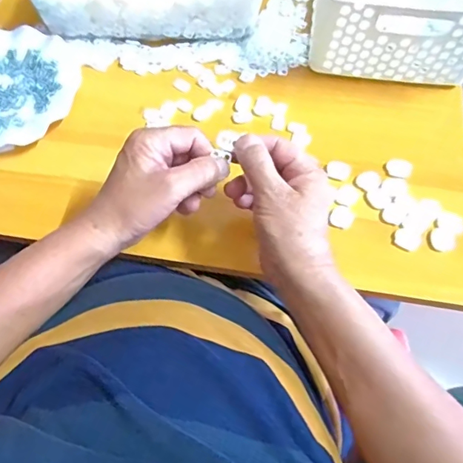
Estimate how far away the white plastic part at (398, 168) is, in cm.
47.5
